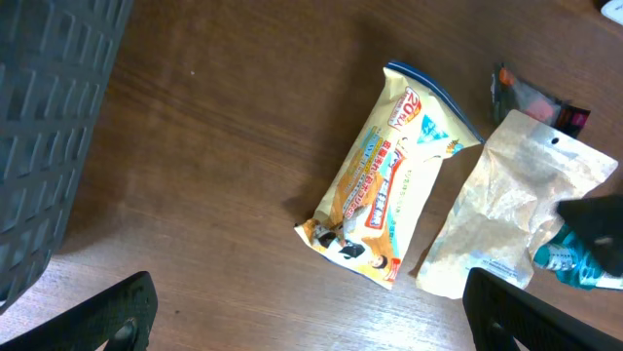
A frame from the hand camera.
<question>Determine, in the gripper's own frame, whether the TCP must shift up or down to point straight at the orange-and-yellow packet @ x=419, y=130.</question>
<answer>down</answer>
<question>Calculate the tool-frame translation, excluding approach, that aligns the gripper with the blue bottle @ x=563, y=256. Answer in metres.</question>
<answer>right 0.297 metres, down 0.177 metres</answer>
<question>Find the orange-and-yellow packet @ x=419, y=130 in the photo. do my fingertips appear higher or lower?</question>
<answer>lower</answer>
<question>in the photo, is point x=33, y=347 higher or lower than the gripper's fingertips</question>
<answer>lower</answer>
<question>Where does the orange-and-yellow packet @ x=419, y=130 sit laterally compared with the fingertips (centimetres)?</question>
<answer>right 10.3 centimetres</answer>
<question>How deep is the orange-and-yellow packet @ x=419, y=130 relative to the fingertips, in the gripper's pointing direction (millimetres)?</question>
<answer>224 millimetres</answer>
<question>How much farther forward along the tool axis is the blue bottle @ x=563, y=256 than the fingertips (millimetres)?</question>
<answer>221 millimetres</answer>
